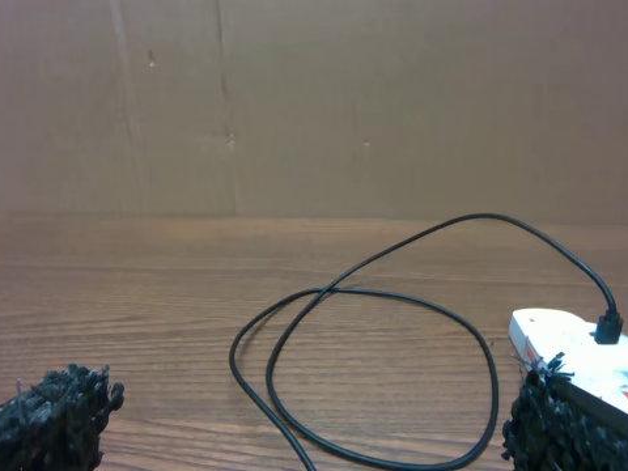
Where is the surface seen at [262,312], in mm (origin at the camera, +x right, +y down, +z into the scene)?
(-52, 77, 429)

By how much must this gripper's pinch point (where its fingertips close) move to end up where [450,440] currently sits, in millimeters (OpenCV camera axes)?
(95, 108, 198)

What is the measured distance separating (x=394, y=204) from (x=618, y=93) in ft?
1.027

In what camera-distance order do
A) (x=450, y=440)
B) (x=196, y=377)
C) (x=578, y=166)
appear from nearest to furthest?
(x=450, y=440)
(x=196, y=377)
(x=578, y=166)

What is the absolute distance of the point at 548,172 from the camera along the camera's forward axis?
0.581m

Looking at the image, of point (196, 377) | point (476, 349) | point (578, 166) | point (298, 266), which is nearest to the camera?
point (196, 377)

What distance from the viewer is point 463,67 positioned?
0.536m

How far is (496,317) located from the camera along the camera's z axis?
1.357 ft

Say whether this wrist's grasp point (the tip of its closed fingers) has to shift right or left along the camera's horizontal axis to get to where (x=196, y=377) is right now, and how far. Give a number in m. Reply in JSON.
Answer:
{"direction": "left", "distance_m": 0.096}

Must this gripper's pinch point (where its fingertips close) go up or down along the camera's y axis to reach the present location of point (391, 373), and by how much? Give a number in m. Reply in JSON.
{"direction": "down", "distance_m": 0.079}

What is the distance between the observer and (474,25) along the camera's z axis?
0.515 meters

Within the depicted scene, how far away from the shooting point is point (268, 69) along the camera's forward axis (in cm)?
56.1

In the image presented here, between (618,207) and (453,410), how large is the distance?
45.8cm

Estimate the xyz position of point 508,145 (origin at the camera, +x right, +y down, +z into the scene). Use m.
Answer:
(0.263, -0.121, 0.571)

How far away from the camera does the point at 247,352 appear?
1.234ft

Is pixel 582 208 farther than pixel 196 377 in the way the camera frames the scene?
Yes

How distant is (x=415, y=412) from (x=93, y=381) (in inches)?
10.84

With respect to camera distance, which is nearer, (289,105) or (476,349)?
(476,349)

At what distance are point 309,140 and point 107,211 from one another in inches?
13.38

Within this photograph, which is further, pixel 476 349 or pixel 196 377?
pixel 476 349

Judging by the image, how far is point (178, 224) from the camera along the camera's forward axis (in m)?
0.624

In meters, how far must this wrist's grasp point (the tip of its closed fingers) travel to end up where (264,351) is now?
0.294

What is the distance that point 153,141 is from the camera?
2.016 feet

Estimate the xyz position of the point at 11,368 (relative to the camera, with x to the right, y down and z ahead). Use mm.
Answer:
(-260, 114, 363)

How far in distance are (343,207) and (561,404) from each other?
555 mm

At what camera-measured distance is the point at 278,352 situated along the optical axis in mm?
373

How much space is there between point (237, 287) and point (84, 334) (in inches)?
6.09
